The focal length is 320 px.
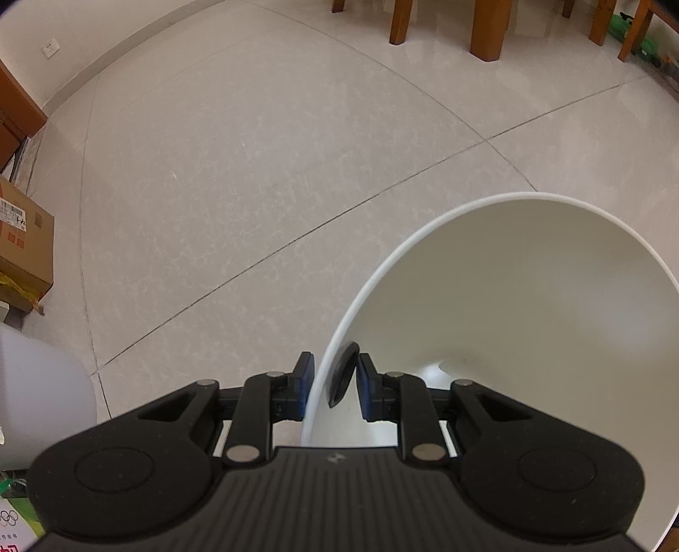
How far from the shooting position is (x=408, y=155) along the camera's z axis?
46.4 cm

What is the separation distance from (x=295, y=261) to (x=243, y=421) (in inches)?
13.80

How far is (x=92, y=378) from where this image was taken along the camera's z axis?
1.255 ft

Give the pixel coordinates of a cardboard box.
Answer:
[23,237]

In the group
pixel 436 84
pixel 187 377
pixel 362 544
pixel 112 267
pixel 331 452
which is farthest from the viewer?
pixel 436 84

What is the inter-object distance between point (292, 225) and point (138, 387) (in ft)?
1.070

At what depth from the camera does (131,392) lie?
0.375 meters

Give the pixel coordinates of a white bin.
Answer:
[531, 305]

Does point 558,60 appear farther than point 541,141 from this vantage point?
Yes

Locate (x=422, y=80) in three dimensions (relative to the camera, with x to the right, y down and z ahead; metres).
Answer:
(0.173, -0.423, 0.537)

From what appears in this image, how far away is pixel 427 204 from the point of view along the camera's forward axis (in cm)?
42.9

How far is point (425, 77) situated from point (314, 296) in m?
0.517

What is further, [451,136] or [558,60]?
[558,60]

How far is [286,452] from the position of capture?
0.064 m

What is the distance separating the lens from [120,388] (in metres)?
0.378

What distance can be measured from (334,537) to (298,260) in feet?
1.269

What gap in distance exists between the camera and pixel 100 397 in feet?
1.223

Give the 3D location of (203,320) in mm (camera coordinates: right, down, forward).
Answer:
(-181, 46, 399)

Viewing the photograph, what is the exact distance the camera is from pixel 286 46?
2.109 ft
